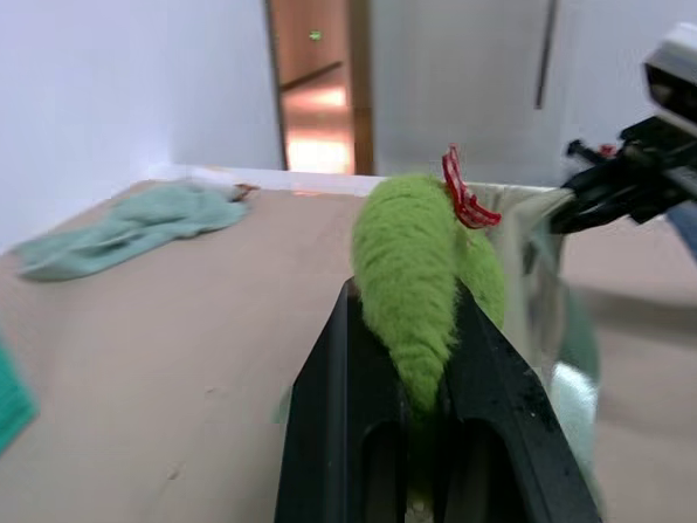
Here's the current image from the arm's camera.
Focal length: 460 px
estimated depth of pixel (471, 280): 99 mm
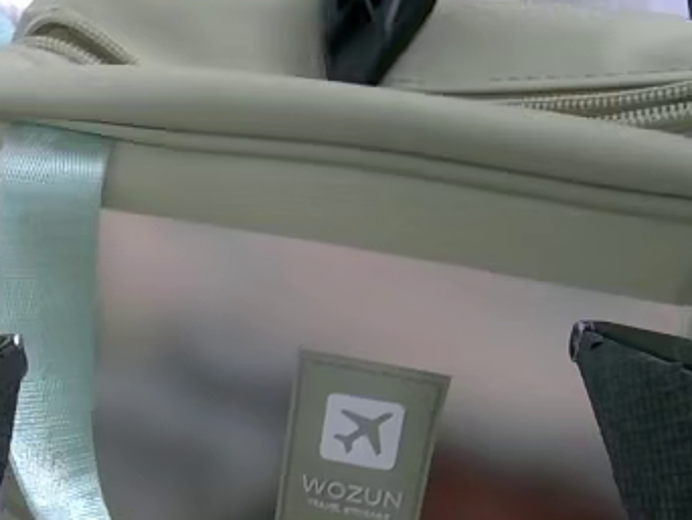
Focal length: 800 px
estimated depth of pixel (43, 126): 167 mm
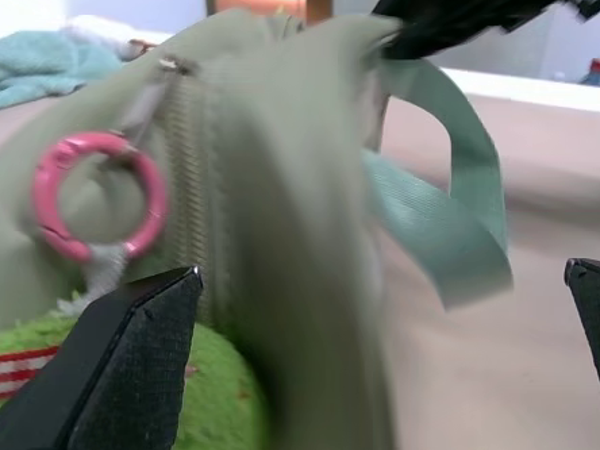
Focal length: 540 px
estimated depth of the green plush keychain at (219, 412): 113 mm
